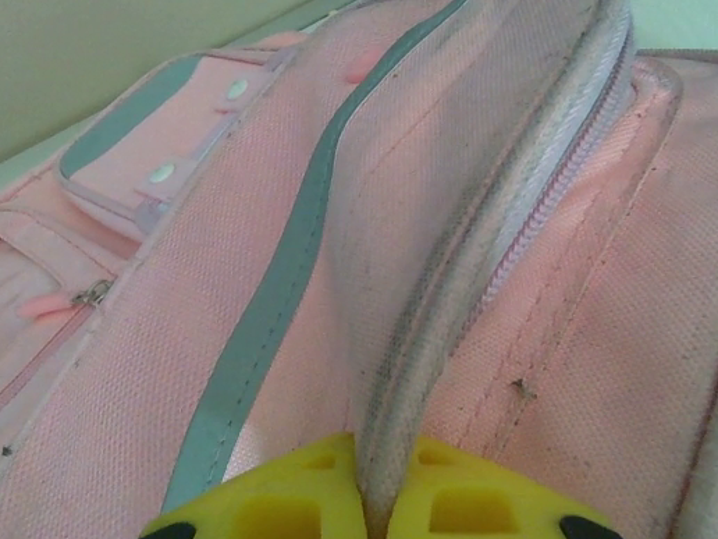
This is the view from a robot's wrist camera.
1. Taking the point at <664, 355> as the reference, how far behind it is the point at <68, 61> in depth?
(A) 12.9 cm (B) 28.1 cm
B
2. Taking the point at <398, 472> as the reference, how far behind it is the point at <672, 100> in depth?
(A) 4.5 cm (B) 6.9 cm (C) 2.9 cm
A
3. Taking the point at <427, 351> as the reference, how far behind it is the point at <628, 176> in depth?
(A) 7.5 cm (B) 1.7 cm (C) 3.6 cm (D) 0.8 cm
C
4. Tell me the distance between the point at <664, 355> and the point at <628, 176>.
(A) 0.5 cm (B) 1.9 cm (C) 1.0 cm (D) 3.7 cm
D
